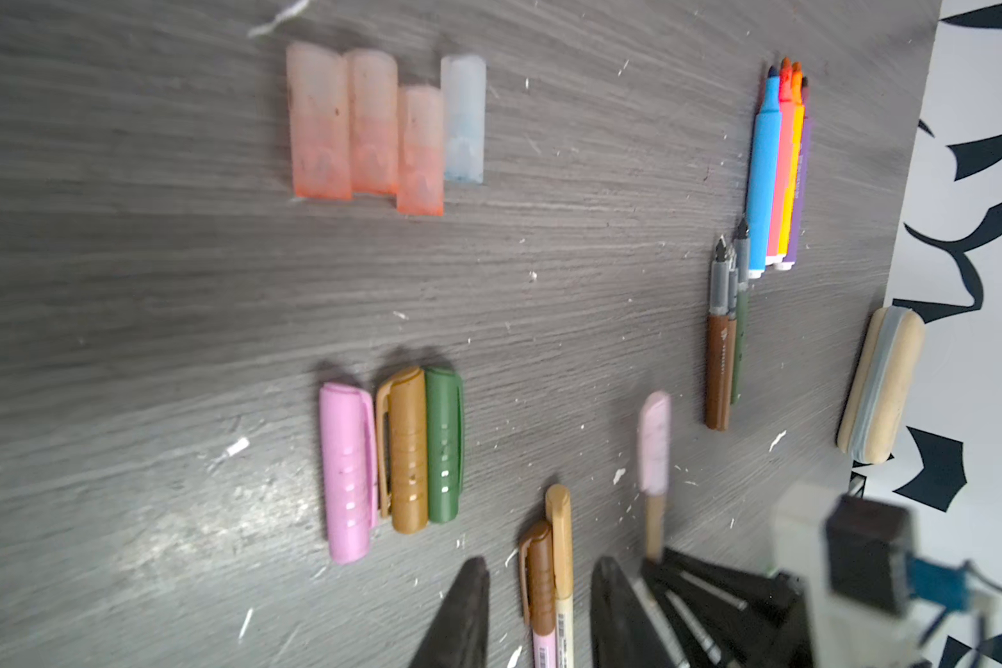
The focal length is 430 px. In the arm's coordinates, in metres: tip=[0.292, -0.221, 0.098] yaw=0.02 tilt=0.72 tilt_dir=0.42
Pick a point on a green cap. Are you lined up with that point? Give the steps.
Green cap: pixel (446, 451)
Going straight down, the gripper lands at: (394, 458)
Offset right in the image ≈ 0.019 m
Offset up in the image ≈ -0.002 m
Image right, in the arm's axes = (cos(yaw), sin(yaw)) = (cos(0.02), sin(0.02)) = (1.000, 0.020)
Image up, in the arm's axes = (-sin(yaw), cos(yaw)) = (-0.020, 1.000)
Move = offset right * image right + offset up * image up = 0.019 * (1.000, 0.020) + (-0.002) * (-0.020, 1.000) = (0.019, -0.002) m
Target = tip + move = (0.292, -0.221) + (0.019, -0.002) = (0.311, -0.223) m
Length of the move = sqrt(0.019^2 + (-0.002)^2) = 0.019 m
Lined up (within 0.02 m)? 0.019 < 0.02, so yes
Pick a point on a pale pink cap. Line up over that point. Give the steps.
Pale pink cap: pixel (374, 66)
Going straight down, the gripper lands at: (394, 458)
Offset right in the image ≈ -0.001 m
Offset up in the image ≈ 0.116 m
Image right, in the arm's axes = (cos(yaw), sin(yaw)) = (cos(0.02), sin(0.02)) = (1.000, 0.020)
Image up, in the arm's axes = (-sin(yaw), cos(yaw)) = (-0.020, 1.000)
Move = offset right * image right + offset up * image up = -0.001 * (1.000, 0.020) + 0.116 * (-0.020, 1.000) = (-0.003, 0.116) m
Target = tip + move = (0.292, -0.221) + (-0.003, 0.116) = (0.289, -0.105) m
Length of the move = sqrt((-0.003)^2 + 0.116^2) = 0.116 m
Lined up to begin with (within 0.02 m)? 0.116 >= 0.02, so no
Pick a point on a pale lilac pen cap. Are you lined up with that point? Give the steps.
Pale lilac pen cap: pixel (656, 411)
Going straight down, the gripper lands at: (394, 458)
Offset right in the image ≈ 0.166 m
Offset up in the image ≈ -0.025 m (measured parallel to the ground, though from here the point appears above the landing spot)
Image right, in the arm's axes = (cos(yaw), sin(yaw)) = (cos(0.02), sin(0.02)) = (1.000, 0.020)
Image up, in the arm's axes = (-sin(yaw), cos(yaw)) = (-0.020, 1.000)
Move = offset right * image right + offset up * image up = 0.166 * (1.000, 0.020) + (-0.025) * (-0.020, 1.000) = (0.167, -0.022) m
Target = tip + move = (0.292, -0.221) + (0.167, -0.022) = (0.459, -0.243) m
Length of the move = sqrt(0.167^2 + (-0.022)^2) = 0.168 m
Lined up (within 0.02 m)? 0.168 >= 0.02, so no
